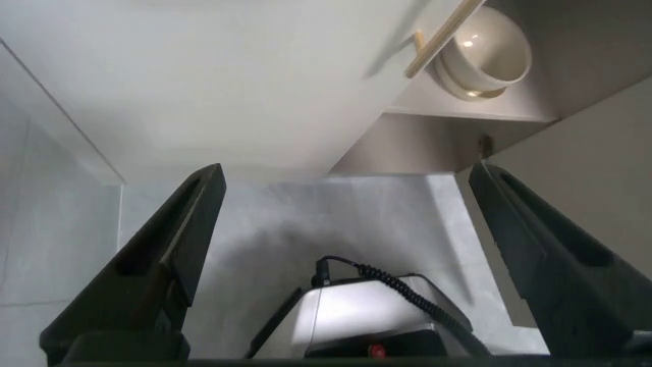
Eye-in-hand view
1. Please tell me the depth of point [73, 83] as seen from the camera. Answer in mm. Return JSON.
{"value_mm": 304}
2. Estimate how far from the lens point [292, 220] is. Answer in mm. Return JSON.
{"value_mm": 813}
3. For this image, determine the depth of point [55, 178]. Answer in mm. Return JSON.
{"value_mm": 434}
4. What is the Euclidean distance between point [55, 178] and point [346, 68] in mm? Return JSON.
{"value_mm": 409}
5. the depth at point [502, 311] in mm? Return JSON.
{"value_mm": 920}
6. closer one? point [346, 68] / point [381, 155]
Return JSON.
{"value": "point [346, 68]"}
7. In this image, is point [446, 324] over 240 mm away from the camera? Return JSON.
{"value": true}
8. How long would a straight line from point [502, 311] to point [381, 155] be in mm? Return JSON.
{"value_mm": 571}
